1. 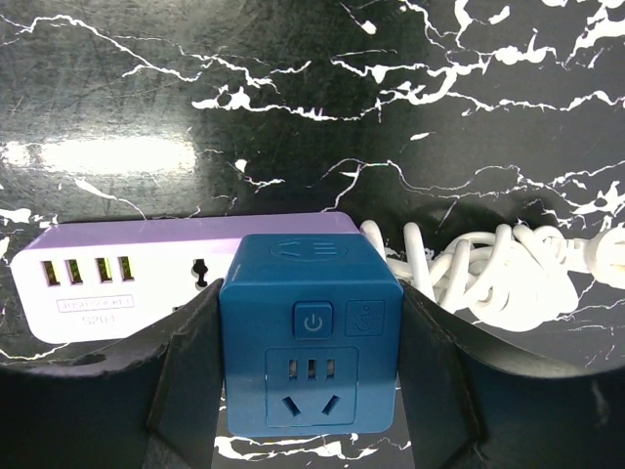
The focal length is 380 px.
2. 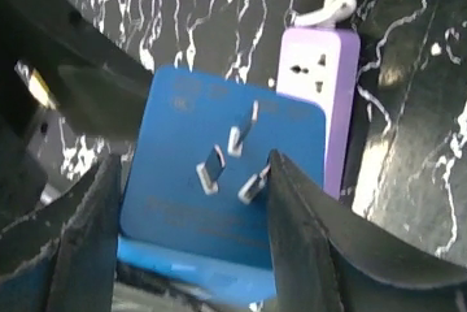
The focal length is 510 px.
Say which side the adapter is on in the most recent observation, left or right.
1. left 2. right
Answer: 2. right
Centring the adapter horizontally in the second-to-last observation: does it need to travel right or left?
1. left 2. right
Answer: 2. right
